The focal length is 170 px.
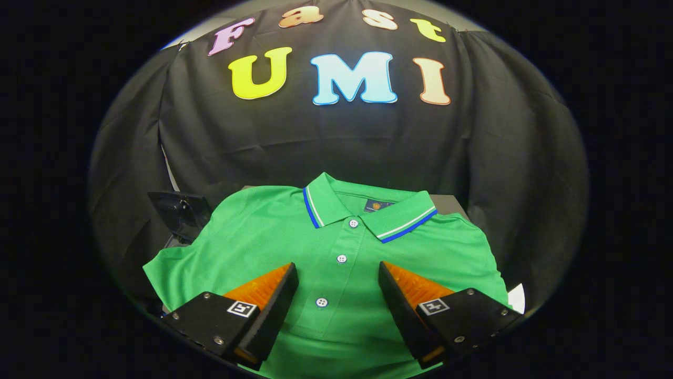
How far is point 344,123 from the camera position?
26.09 inches

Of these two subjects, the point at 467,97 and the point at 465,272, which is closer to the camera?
the point at 465,272

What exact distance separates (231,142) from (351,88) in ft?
2.022

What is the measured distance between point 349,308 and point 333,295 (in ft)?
0.067

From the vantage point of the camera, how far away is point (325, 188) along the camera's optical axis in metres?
0.256

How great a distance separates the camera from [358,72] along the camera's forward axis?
52.1 centimetres

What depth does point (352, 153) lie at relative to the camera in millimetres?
733

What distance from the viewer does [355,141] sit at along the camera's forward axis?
0.701 metres

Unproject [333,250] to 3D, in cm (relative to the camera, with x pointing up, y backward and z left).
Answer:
(-6.3, -16.9, 0.8)

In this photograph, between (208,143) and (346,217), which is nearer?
(346,217)

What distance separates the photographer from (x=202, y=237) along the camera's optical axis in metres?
0.167

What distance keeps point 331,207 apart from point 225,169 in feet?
2.588

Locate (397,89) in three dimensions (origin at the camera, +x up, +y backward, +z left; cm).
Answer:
(49.7, -54.4, -22.9)

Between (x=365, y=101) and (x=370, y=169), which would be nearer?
(x=365, y=101)

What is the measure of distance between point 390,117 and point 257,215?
0.652m

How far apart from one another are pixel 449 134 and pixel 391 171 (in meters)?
0.345

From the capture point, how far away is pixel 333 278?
5.52 inches

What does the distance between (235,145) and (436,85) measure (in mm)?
970

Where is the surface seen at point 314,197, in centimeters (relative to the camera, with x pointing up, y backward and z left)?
(-0.1, -24.4, 3.9)

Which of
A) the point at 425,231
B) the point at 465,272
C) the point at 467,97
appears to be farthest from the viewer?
the point at 467,97

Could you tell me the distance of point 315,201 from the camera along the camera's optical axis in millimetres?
236

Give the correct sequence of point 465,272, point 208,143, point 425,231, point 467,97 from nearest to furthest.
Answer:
point 465,272
point 425,231
point 467,97
point 208,143

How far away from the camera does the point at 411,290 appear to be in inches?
3.66
